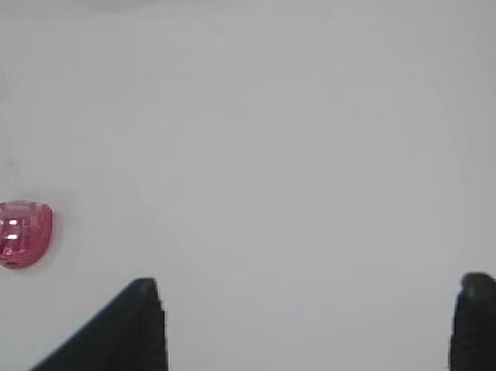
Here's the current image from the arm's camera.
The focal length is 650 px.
From the camera's view, which way would the pink sharpener have to be slid to move it toward the gripper, right or left?
(A) right
(B) left
Answer: A
Which side edge of the image is the pink sharpener not close to, left or right?
(A) left
(B) right
Answer: B
